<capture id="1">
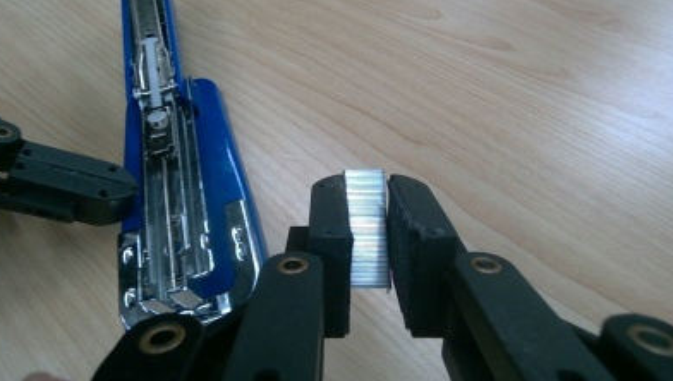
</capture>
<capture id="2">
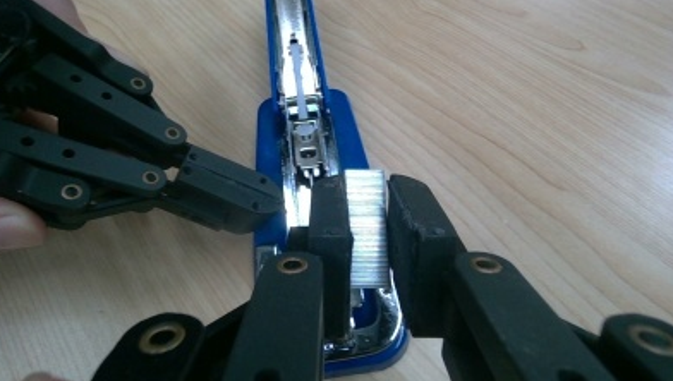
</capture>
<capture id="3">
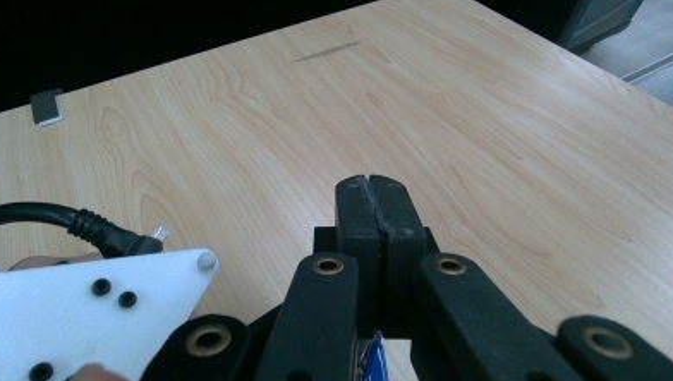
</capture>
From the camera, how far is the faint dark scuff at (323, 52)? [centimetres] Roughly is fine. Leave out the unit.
42
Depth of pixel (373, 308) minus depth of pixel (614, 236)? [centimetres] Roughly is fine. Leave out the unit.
-19
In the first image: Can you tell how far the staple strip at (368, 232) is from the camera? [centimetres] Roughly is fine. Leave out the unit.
9
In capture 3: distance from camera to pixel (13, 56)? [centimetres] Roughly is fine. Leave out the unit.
44
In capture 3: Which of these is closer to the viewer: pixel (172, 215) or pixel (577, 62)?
pixel (172, 215)
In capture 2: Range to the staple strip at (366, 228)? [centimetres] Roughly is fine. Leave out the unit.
9
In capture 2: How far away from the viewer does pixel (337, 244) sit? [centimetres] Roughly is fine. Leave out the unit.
7
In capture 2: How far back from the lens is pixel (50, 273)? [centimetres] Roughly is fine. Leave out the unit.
16
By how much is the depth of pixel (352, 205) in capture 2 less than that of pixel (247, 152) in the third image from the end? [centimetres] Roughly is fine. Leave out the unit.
9
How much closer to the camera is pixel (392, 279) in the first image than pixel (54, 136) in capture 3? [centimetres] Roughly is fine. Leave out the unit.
24
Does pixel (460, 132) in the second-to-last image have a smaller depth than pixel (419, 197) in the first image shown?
No.
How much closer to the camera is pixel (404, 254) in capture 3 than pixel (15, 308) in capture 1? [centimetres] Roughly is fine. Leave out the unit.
8
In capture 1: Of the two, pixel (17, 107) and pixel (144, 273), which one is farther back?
pixel (17, 107)
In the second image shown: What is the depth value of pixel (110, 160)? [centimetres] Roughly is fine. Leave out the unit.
12
